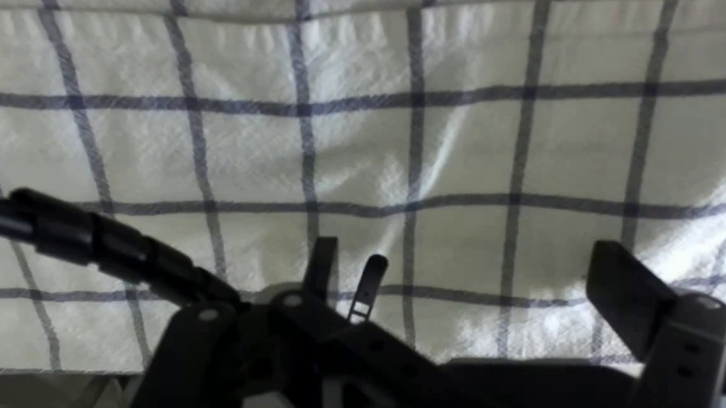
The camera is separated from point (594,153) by 0.15 meters.
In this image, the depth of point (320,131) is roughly 0.16 meters.
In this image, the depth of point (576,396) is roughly 0.09 meters.
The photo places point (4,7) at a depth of 0.14 meters.
